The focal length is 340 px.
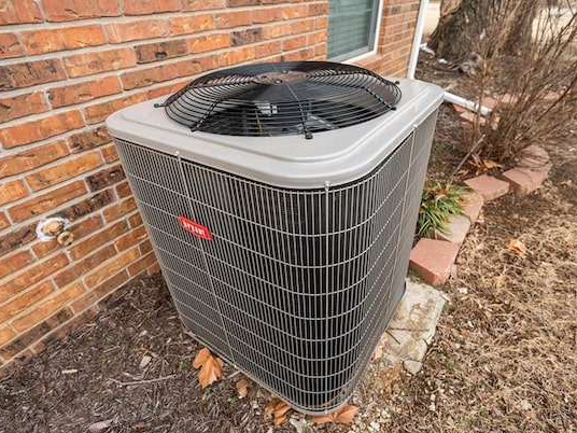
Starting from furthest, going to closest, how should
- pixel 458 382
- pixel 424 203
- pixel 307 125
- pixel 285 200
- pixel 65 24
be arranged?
pixel 424 203, pixel 458 382, pixel 65 24, pixel 307 125, pixel 285 200

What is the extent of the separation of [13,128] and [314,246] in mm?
1097

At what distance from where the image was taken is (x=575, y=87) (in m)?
2.20

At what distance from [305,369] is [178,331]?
0.72 meters

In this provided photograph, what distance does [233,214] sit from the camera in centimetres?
86

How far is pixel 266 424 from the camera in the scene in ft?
4.14

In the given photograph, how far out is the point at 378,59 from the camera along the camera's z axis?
3.09m

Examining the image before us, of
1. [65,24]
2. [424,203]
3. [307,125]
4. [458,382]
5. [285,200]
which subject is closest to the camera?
[285,200]

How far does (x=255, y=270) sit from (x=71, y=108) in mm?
945

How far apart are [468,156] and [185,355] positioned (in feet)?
8.29

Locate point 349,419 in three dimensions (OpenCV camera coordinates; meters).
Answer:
(0.22, 0.75, 1.27)

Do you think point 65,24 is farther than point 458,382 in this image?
No

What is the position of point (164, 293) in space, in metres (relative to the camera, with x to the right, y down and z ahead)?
(-0.63, 0.39, 1.70)

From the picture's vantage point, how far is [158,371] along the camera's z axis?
4.63 feet

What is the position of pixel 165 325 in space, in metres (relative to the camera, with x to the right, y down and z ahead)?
(-0.58, 0.51, 1.58)

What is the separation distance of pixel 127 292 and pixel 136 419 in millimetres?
603

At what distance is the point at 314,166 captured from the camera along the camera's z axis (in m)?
0.72

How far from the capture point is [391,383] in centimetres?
141

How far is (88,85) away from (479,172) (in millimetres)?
2649

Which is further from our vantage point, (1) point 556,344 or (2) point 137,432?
(1) point 556,344

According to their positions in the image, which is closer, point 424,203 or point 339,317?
point 339,317

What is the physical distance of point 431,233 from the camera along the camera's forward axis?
204 cm

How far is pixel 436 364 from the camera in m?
1.49
